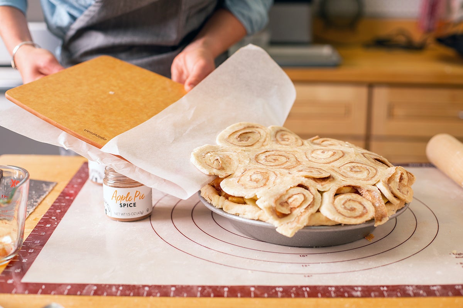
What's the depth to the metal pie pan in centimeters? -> Around 77.1 centimetres.
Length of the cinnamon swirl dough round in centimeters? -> Around 25.3 centimetres.
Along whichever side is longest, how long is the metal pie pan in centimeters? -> Around 22.0 centimetres.
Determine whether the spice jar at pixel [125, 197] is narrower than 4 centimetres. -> No.
